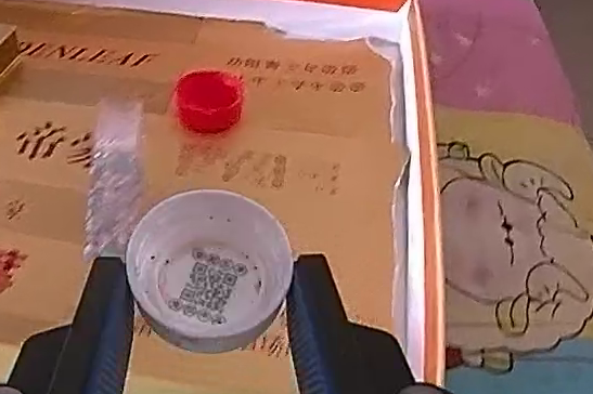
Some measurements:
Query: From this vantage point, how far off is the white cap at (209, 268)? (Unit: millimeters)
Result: Roughly 122 millimeters from the viewpoint.
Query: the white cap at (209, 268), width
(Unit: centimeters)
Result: Around 3.0 centimeters across.
